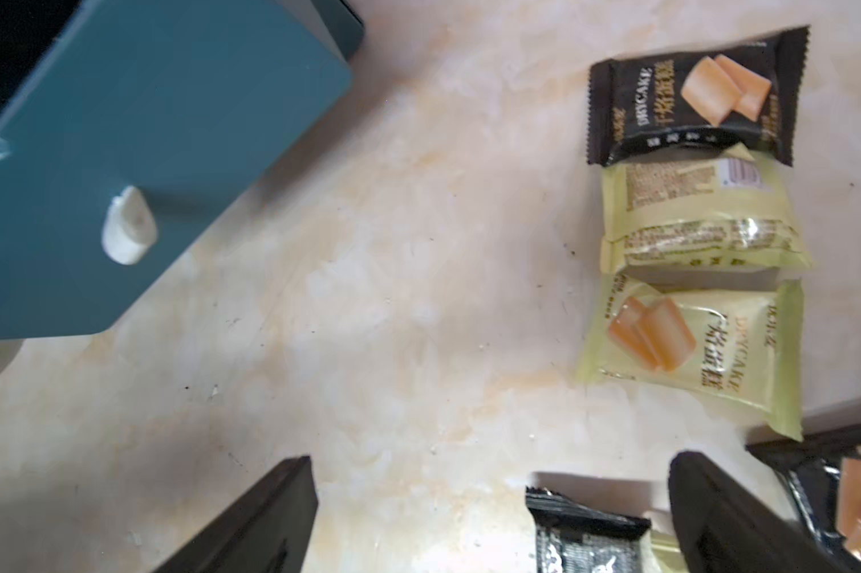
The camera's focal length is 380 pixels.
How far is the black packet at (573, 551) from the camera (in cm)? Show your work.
Actual size ≈ 4.4 cm
Edge pixels: (536, 551), (641, 551)
Apparent size = 641 - 536 = 105 px
Distance from the camera = focal length · actual size / apparent size = 380 · 4.4 / 105 = 15.9 cm
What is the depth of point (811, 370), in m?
0.15
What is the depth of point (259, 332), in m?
0.26
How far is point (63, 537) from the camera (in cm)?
30.1
